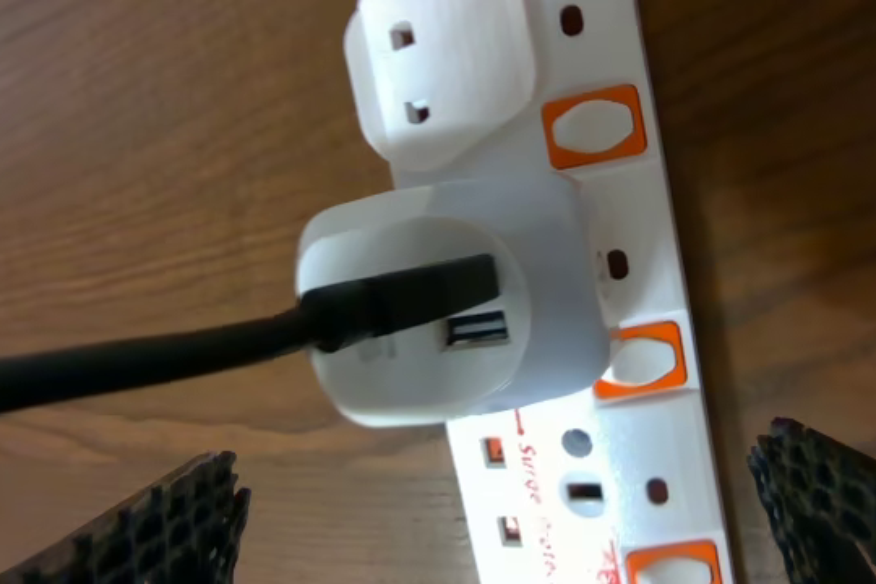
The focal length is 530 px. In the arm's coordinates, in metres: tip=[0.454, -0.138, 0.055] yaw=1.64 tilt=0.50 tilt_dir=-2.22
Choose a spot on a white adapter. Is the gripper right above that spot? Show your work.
White adapter: at (493, 359)
Spot straight below the gripper: (535, 415)
Offset right in the picture: about 0.002 m
Offset up in the picture: about 0.022 m
Picture right, in the arm's axes = (cos(yaw), sin(yaw)) = (cos(1.64), sin(1.64)) = (-0.069, 0.998)
Picture up, in the arm's axes = (-sin(yaw), cos(yaw)) = (-0.998, -0.069)
Move = offset right * picture right + offset up * picture up = 0.002 * (-0.069, 0.998) + 0.022 * (-0.998, -0.069) = (-0.022, 0.000) m
Goal = tip + move = (0.454, -0.138) + (-0.022, 0.000) = (0.432, -0.138) m
Length of the move = sqrt((-0.022)^2 + 0.000^2) = 0.022 m
Lined up (within 0.02 m)? 0.022 >= 0.02, so no
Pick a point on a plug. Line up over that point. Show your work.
Plug: at (440, 54)
Spot straight below the gripper: (535, 415)
Offset right in the picture: about -0.022 m
Offset up in the picture: about 0.086 m
Picture right, in the arm's axes = (cos(yaw), sin(yaw)) = (cos(1.64), sin(1.64)) = (-0.069, 0.998)
Picture up, in the arm's axes = (-sin(yaw), cos(yaw)) = (-0.998, -0.069)
Move = offset right * picture right + offset up * picture up = -0.022 * (-0.069, 0.998) + 0.086 * (-0.998, -0.069) = (-0.084, -0.028) m
Goal = tip + move = (0.454, -0.138) + (-0.084, -0.028) = (0.370, -0.166) m
Length of the move = sqrt((-0.084)^2 + (-0.028)^2) = 0.089 m
Lined up to begin with (within 0.02 m)? 0.089 >= 0.02, so no
